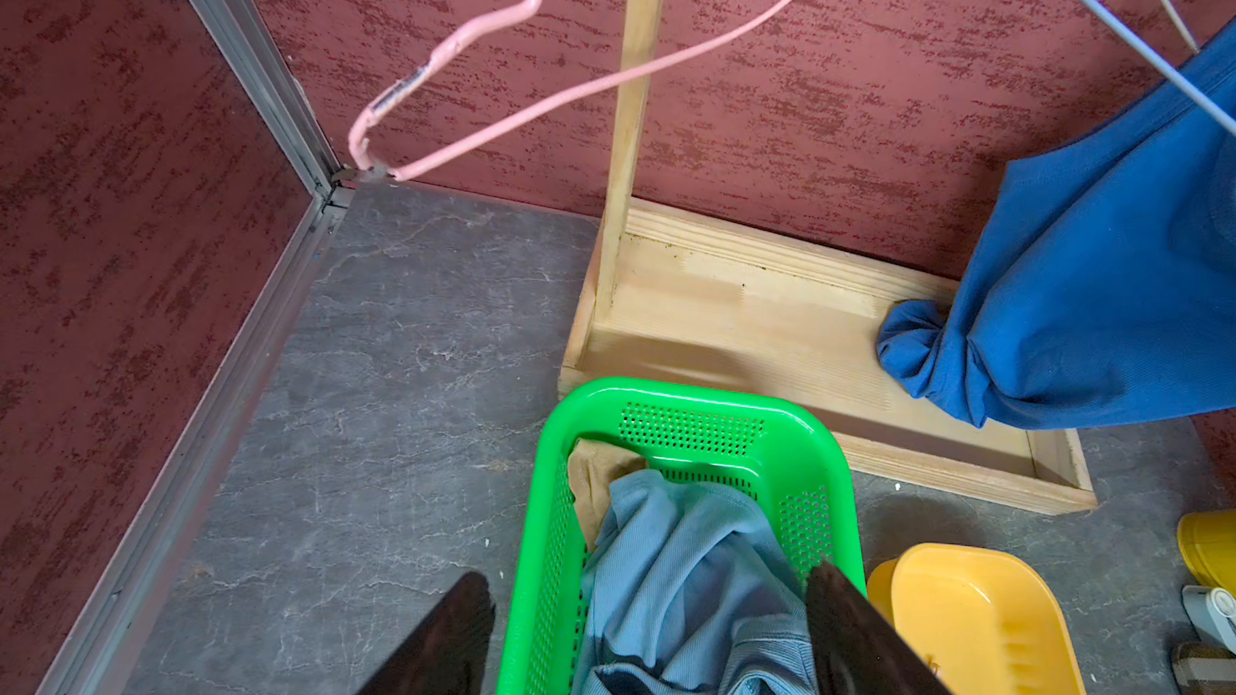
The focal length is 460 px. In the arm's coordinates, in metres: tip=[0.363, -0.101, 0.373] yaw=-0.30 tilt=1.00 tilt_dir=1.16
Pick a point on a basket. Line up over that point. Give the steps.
Basket: pixel (747, 442)
Where the gripper would land: (580, 605)
Offset right in the image ≈ 0.151 m
Offset up in the image ≈ 0.131 m
Image right, in the arm's axes = (cos(yaw), sin(yaw)) = (cos(-0.30), sin(-0.30)) = (0.955, -0.296)
Image up, in the arm's axes = (-sin(yaw), cos(yaw)) = (0.296, 0.955)
Move = offset right × image right + offset up × image up = 0.151 × (0.955, -0.296) + 0.131 × (0.296, 0.955) = (0.183, 0.080) m
New position = tip + move = (0.363, -0.101) + (0.183, 0.080) = (0.546, -0.021) m
Distance to move = √(0.183² + 0.080²) = 0.200 m
Lined up before the move (within 0.02 m)? 0.200 ≥ 0.02, so no
